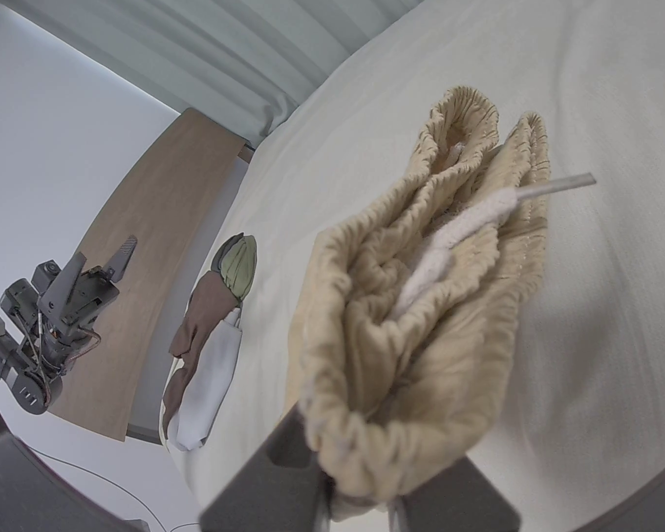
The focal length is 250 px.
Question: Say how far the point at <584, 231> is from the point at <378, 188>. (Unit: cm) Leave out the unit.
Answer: 22.6

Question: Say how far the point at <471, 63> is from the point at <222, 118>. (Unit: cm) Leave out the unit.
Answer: 131.5

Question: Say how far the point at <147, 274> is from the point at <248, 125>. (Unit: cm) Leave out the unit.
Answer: 89.1

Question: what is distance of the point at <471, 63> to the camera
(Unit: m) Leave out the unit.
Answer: 0.253

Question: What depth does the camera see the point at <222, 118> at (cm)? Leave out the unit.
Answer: 117.7

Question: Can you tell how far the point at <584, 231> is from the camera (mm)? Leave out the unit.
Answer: 111

